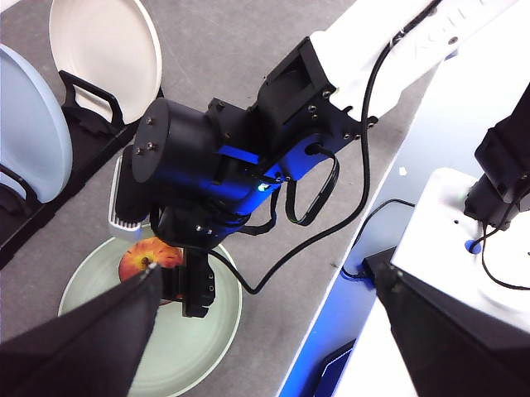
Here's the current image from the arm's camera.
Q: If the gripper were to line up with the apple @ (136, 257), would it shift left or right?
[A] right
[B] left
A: B
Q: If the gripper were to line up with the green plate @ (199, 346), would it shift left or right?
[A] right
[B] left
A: B
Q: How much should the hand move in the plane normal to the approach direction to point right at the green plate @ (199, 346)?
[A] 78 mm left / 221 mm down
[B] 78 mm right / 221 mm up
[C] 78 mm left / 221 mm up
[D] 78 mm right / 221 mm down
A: A
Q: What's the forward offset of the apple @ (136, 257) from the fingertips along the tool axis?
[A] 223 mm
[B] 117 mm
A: A
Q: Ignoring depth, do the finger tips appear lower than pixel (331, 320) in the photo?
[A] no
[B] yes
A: A
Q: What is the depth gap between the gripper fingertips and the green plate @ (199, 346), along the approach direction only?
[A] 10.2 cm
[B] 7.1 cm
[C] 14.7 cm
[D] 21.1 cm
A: D
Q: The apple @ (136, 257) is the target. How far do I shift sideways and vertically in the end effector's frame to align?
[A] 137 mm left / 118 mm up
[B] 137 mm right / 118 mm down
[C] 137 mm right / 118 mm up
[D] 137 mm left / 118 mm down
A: D
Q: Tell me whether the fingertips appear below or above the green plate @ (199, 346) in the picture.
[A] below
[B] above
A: B
